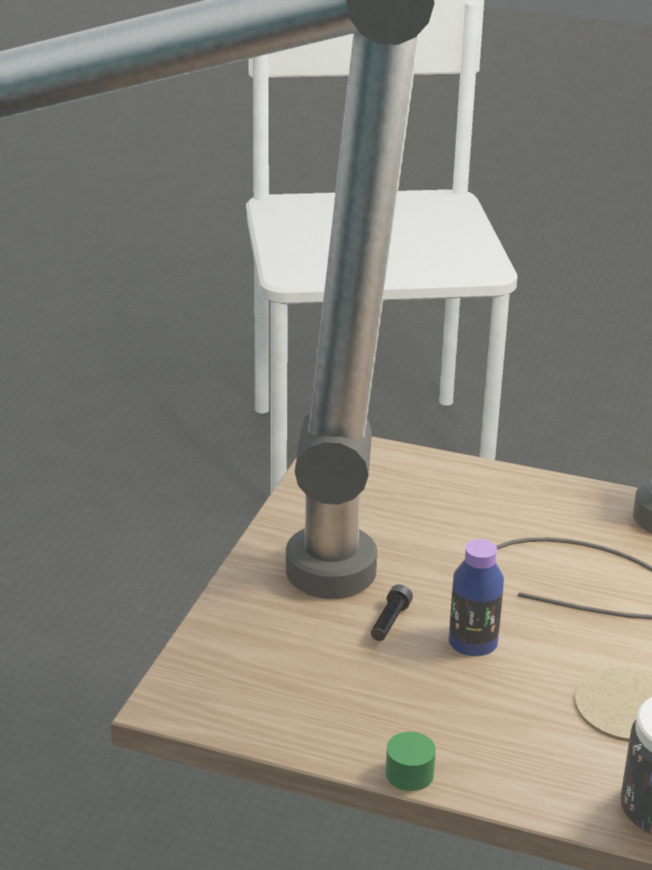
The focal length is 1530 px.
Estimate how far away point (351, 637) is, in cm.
152.3
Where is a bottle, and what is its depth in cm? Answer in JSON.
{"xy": [476, 601], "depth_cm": 146.7}
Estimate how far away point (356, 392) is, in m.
1.474
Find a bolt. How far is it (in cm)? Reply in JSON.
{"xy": [391, 610], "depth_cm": 153.1}
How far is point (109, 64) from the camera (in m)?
1.315
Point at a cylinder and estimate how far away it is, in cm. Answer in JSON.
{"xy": [410, 761], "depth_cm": 133.0}
